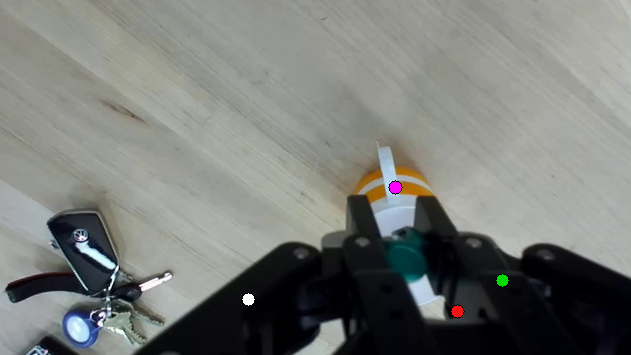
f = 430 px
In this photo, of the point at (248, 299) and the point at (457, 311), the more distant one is the point at (457, 311).
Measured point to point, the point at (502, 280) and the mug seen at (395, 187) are 16.2 centimeters apart.
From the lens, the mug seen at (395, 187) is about 26.2 centimeters away.
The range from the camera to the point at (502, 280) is 10.1 centimeters.
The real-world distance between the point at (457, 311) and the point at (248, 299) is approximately 6.4 centimeters.
